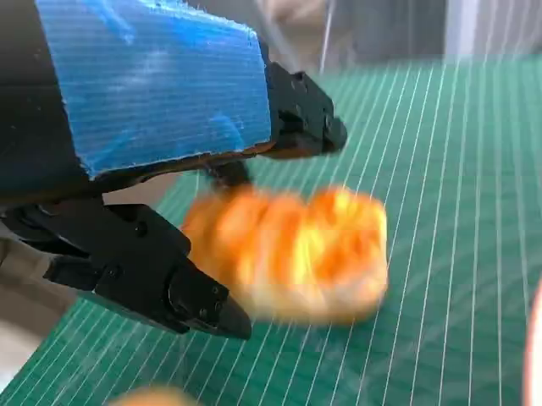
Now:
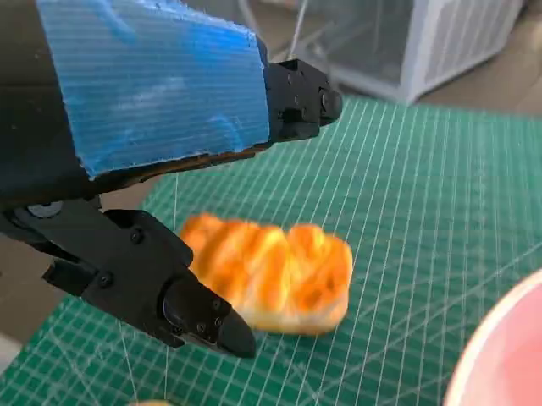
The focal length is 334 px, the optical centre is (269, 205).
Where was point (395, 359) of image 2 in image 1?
[461, 338]
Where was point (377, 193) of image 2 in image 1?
[418, 155]
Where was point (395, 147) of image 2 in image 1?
[435, 108]
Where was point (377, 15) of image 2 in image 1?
[409, 20]
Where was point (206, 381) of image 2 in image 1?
[222, 376]
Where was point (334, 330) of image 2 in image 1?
[376, 308]
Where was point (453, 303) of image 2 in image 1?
[534, 263]
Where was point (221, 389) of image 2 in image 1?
[240, 384]
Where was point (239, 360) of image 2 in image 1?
[259, 351]
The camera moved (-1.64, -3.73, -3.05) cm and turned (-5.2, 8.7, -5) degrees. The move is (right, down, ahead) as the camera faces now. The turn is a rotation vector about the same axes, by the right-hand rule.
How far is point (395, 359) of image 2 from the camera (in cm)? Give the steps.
Same point in image 1: (461, 338)
Lens distortion: small
With the camera's turn undone = (461, 338) rotated by (5.2, -8.7, 5) degrees = (384, 309)
Disparity in y = 309 - 359 = -50 px
Pixels from centre = 309 - 205 = 104 px
Depth = (focal length * move down - pixels from centre * move ahead) / disparity = (334 * (-3.73) - 104 * (-3.05)) / (-50) = (-1245.82 - (-317.2)) / (-50) = -928.62 / (-50) = 18.6 cm
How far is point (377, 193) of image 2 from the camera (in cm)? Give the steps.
Same point in image 1: (418, 155)
Lens distortion: small
With the camera's turn undone = (418, 155) rotated by (5.2, -8.7, 5) degrees = (367, 138)
Disparity in y = 138 - 193 = -55 px
Pixels from centre = 138 - 205 = -67 px
Depth = (focal length * move down - pixels from centre * move ahead) / disparity = (334 * (-3.73) - (-67) * (-3.05)) / (-55) = (-1245.82 - 204.35) / (-55) = -1450.17 / (-55) = 26.4 cm
